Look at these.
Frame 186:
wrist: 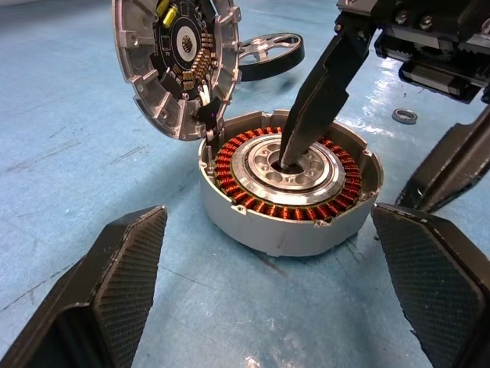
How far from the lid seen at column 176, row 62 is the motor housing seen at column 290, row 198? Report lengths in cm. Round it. 8 cm
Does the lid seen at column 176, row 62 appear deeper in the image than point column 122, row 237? yes
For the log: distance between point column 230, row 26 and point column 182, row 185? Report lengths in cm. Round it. 9 cm
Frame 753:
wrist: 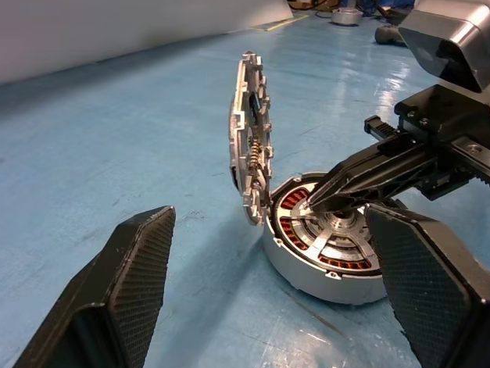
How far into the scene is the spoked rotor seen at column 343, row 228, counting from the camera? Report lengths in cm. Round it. 19 cm
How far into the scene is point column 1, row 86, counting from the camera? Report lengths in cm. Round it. 43 cm
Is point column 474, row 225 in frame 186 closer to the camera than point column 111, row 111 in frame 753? yes
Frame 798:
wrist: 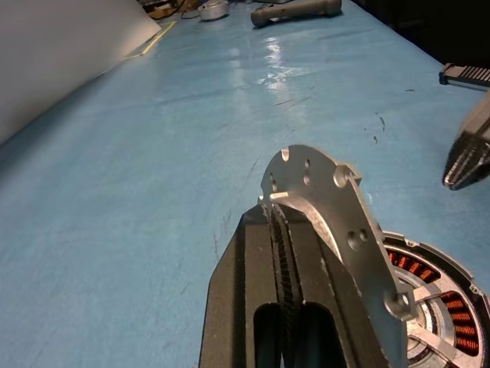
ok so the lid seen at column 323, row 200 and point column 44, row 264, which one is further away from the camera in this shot point column 44, row 264
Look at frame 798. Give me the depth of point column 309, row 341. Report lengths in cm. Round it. 6 cm
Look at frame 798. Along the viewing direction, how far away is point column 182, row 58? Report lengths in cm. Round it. 62 cm
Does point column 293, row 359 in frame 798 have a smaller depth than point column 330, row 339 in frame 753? yes
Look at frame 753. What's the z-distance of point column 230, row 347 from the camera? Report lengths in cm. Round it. 15 cm
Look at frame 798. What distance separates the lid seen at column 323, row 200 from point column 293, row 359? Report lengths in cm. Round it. 5 cm
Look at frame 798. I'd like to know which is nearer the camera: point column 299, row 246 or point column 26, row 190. point column 299, row 246
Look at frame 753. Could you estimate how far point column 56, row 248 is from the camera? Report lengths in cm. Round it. 20 cm
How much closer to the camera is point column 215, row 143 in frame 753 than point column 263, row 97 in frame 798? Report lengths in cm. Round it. 10 cm
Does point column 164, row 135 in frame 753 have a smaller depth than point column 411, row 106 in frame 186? no
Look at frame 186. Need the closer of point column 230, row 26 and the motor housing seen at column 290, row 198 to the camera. the motor housing seen at column 290, row 198
